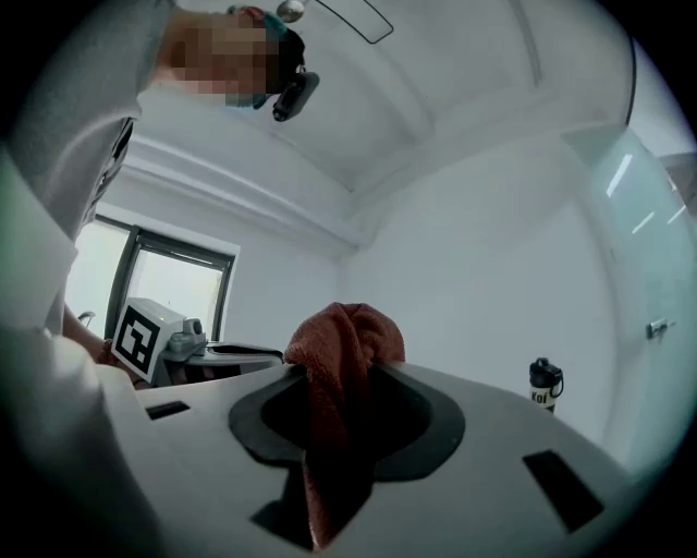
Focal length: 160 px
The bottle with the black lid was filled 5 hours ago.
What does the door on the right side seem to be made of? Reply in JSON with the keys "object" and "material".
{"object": "door", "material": "glass"}
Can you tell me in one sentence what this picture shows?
A wide fisheye view of a white room shows a reddish cloth draped at a dark gripper in the foreground, with a person leaning in at the left, a window behind and a bottle to the right.
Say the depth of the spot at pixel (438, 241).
1085 mm.
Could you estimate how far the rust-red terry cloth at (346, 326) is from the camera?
106 mm.
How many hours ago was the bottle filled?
The bottle was filled 5 hours ago.
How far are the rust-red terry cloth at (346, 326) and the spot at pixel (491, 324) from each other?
1056 mm.
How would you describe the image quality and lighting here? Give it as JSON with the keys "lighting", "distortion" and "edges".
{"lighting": "dim and cool indoors, with bright daylight at the window", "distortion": "strong fisheye curve", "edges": "dark corners"}
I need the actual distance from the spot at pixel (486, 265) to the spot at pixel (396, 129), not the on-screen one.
1825 mm.
